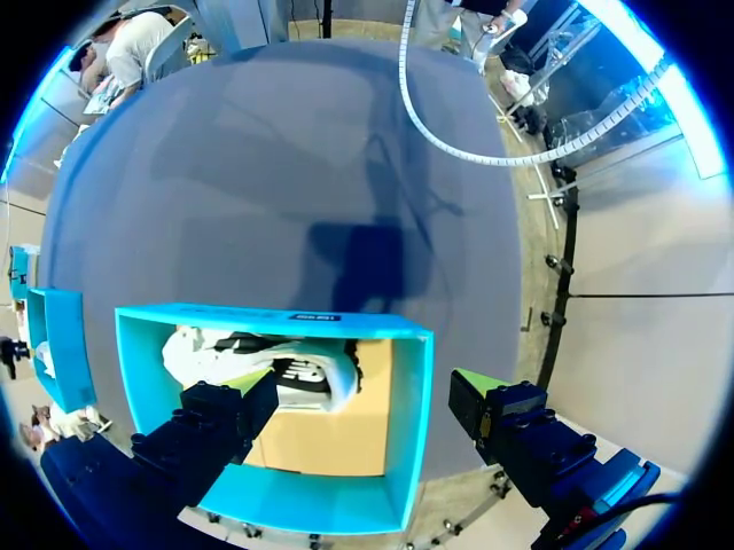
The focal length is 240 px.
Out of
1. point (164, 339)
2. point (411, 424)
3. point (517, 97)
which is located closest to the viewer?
point (411, 424)

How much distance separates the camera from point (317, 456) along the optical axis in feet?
1.047

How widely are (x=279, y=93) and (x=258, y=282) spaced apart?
36.9cm

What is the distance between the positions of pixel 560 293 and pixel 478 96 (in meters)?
1.425

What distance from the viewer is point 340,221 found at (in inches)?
13.65

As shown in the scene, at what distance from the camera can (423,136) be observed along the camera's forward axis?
1.206ft

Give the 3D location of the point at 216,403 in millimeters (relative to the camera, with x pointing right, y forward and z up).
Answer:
(-47, 59, -39)

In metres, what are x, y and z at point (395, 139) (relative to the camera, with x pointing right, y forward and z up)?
(0.051, 0.362, 0.240)

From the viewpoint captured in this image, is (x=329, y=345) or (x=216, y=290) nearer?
(x=329, y=345)

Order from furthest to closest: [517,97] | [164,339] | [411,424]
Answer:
1. [517,97]
2. [164,339]
3. [411,424]

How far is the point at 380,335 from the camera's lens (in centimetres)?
20.5

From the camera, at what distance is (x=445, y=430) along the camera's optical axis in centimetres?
34.7

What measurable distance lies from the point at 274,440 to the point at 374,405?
0.179 meters

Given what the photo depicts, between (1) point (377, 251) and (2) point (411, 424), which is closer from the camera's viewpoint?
(2) point (411, 424)

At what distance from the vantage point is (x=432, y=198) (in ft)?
1.187

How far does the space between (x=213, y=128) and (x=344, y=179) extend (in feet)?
0.971

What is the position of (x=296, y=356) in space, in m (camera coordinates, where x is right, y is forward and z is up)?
(-0.074, 0.246, -0.083)

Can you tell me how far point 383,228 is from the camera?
35.2cm

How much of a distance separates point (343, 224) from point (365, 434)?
12.97 inches

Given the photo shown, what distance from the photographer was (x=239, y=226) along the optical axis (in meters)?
0.332

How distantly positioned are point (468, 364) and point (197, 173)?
1.884ft

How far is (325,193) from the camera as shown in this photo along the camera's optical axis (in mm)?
347

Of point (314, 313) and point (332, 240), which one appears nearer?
point (314, 313)
